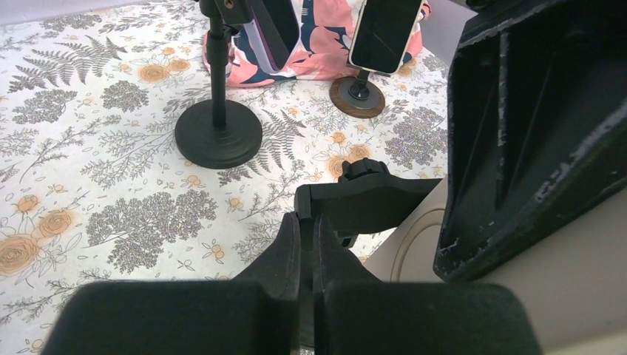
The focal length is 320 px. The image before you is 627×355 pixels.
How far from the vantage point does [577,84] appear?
0.074 meters

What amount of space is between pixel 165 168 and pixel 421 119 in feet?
1.305

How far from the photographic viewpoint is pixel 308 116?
0.481 metres

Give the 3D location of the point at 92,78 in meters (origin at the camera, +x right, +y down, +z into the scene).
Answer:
(-0.311, -0.144, 0.440)

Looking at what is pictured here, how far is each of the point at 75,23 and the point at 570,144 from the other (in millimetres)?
652

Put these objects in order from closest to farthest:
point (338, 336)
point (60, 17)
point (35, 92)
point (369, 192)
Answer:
1. point (338, 336)
2. point (369, 192)
3. point (35, 92)
4. point (60, 17)

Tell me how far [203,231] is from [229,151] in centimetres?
10.6

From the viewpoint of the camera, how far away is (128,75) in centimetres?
45.5

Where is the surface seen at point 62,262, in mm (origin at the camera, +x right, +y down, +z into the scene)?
(-245, 80, 305)

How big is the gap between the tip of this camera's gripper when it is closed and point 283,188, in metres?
0.256

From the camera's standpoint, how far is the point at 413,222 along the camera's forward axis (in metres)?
0.151

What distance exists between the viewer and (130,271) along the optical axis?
0.313 meters

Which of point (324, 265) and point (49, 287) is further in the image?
point (49, 287)

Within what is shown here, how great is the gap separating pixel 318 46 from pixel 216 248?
38.2cm

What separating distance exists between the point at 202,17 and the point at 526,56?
0.608 metres

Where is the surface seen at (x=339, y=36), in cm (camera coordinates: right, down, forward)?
(4.3, -25.2, 55.2)

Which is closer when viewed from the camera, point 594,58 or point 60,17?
point 594,58

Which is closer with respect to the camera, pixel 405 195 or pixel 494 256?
pixel 494 256

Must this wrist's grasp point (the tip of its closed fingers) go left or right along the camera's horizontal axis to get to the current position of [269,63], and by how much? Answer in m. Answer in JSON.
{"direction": "left", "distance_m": 0.039}

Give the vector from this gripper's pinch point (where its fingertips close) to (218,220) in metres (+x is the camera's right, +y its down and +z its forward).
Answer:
(-0.108, 0.026, 0.212)

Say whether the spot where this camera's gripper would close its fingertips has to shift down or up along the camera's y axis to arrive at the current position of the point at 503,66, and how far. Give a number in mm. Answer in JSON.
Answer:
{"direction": "up", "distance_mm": 49}

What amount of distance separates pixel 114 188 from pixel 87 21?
32.9 centimetres

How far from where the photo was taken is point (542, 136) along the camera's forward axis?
0.265ft

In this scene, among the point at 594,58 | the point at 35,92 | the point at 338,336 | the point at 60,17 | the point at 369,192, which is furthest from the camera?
the point at 60,17

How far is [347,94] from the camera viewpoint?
20.23 inches

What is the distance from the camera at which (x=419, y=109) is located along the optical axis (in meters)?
0.543

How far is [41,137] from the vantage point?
374 millimetres
